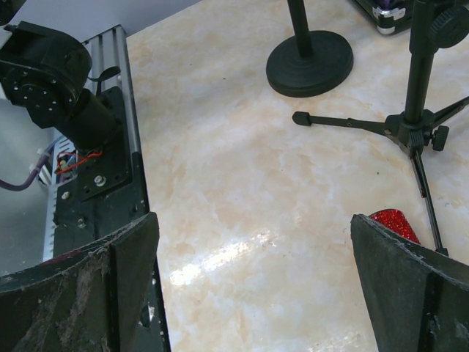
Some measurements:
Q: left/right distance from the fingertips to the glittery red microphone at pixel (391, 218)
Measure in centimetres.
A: right: 10.1 cm
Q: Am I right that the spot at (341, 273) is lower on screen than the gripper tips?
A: yes
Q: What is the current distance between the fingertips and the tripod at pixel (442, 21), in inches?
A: 5.9 in
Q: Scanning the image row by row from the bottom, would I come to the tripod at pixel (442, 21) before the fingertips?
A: no
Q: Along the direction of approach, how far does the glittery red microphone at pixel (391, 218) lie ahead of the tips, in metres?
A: 0.050 m
